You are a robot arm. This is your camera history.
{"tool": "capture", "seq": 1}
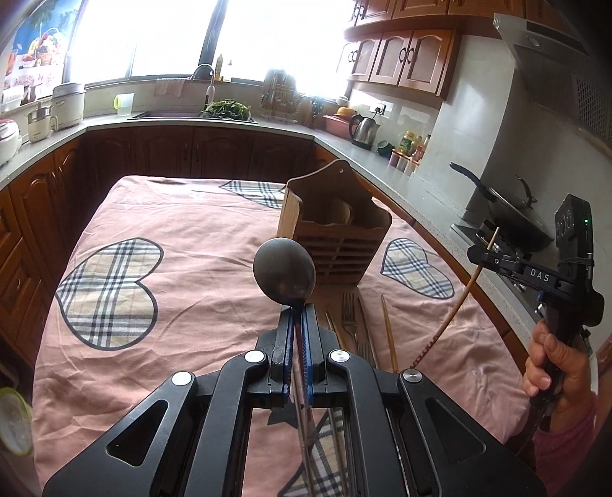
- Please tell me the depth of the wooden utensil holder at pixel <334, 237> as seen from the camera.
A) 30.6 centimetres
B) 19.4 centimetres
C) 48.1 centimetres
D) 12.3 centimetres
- A
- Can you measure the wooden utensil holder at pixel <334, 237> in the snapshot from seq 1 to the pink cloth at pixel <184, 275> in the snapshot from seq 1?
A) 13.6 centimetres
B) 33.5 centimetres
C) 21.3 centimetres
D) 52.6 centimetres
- C
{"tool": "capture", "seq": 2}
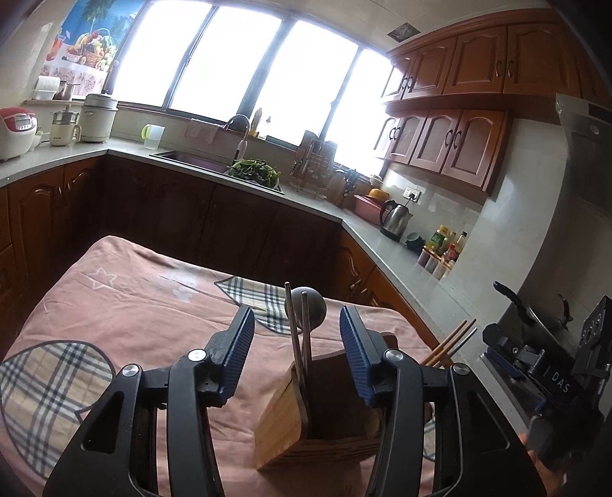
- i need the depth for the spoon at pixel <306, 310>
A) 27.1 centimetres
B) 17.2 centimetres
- B
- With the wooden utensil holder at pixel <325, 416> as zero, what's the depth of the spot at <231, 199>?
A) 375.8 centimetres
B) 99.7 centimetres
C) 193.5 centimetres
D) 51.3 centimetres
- B
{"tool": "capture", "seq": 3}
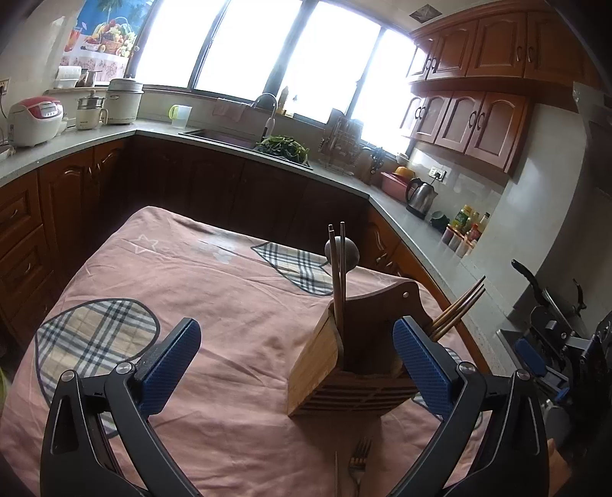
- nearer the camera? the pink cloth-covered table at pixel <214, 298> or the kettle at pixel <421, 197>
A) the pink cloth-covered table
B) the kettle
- A
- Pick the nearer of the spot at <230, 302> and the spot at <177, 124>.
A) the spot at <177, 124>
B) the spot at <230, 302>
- B
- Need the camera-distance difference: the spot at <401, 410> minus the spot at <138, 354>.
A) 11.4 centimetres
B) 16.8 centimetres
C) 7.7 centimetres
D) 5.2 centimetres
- D
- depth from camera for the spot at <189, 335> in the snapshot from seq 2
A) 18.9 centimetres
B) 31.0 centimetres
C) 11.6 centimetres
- B
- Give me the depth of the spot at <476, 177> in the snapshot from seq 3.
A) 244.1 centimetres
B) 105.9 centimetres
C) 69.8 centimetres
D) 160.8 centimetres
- B
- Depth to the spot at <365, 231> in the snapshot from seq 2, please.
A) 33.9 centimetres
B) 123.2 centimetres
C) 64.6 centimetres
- B
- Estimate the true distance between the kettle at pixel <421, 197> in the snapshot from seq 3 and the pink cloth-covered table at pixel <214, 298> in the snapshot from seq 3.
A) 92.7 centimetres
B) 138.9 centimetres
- B
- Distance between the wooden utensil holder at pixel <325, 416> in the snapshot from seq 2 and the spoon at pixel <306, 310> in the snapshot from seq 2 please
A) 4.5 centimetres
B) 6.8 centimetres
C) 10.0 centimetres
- C
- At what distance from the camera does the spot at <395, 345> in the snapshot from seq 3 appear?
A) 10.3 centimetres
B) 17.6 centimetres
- A
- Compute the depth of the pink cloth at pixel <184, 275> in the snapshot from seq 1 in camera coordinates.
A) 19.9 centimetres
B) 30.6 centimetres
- B
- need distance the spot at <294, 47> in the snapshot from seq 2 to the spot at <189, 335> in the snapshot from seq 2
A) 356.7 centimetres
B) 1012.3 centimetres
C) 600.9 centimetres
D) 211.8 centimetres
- D
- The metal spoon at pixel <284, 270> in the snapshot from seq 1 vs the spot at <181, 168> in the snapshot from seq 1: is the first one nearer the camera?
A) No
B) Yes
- B
